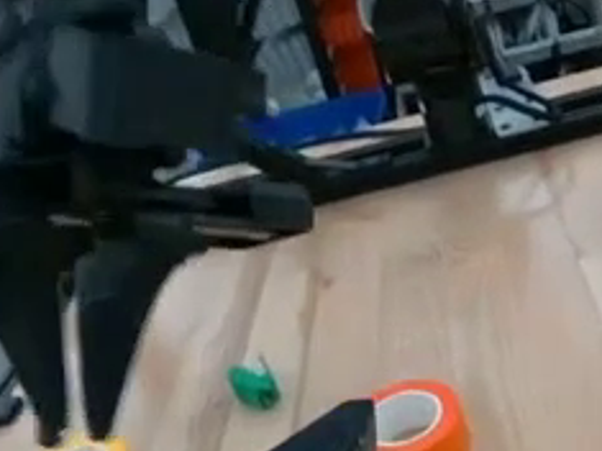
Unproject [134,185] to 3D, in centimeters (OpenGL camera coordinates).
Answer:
(-5.6, 1.3, -30.3)

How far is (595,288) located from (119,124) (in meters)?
0.347

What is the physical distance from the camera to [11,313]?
0.291 m

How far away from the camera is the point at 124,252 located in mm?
306

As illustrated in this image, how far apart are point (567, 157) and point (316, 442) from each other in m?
0.650

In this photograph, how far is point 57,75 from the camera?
273 millimetres

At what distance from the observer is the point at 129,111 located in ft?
0.848

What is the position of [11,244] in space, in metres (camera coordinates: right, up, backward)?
(-0.089, -0.007, -0.280)

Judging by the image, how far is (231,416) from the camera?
51.1cm

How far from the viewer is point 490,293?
1.763 feet

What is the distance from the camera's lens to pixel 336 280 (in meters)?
0.630

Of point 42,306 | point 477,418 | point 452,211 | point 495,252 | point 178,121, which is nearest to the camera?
point 178,121

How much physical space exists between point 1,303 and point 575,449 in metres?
0.260

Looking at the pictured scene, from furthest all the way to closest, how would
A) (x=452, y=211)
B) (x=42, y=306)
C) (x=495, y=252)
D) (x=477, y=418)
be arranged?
(x=452, y=211) > (x=495, y=252) > (x=477, y=418) > (x=42, y=306)

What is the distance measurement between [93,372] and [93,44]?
115mm

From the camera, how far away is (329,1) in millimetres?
2826

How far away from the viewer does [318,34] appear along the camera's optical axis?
2.898 m

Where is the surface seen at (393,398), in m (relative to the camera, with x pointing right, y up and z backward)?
(0.049, -0.091, -0.430)

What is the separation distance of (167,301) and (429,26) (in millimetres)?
308

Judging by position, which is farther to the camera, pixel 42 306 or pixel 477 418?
pixel 477 418

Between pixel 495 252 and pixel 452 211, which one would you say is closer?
pixel 495 252

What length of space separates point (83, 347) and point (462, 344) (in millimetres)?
256

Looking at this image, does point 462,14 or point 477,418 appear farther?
point 462,14
